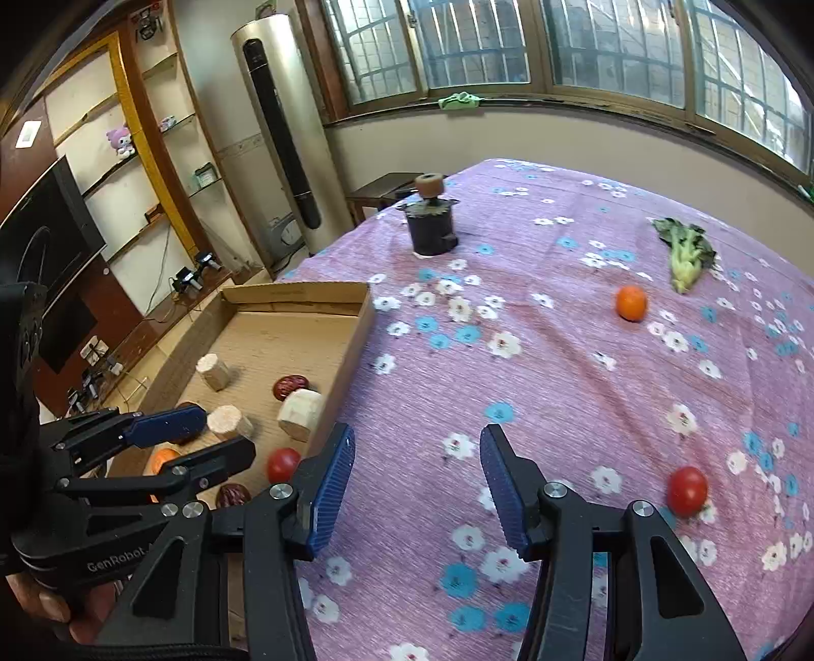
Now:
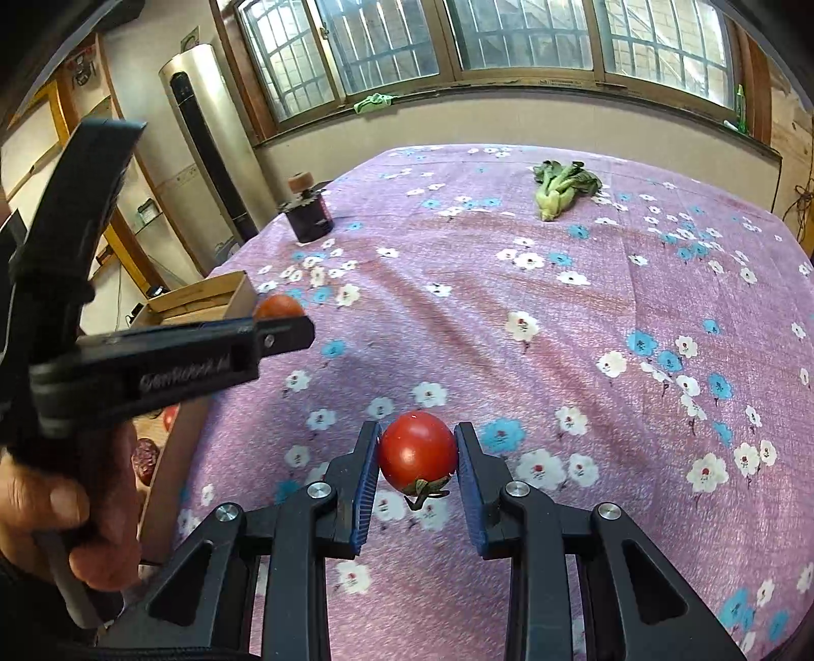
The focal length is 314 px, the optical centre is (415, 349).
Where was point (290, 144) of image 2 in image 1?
[364, 129]
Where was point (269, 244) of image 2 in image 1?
[377, 246]
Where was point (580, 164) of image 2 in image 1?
[701, 230]
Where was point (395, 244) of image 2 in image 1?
[548, 290]
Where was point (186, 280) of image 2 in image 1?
[237, 252]
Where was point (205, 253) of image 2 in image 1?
[260, 226]
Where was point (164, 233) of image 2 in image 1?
[220, 199]
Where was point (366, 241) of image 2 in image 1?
[511, 276]
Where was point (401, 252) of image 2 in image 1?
[555, 302]
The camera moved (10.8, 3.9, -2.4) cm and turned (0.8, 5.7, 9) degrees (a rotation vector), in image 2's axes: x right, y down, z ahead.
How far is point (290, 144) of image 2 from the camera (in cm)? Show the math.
In image 1: (364, 129)
Lens distortion: too large to triangulate
Depth ~ 149.1 cm
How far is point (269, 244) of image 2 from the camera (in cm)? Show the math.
In image 1: (377, 246)
Lens distortion: too large to triangulate
Depth ~ 41.1 cm
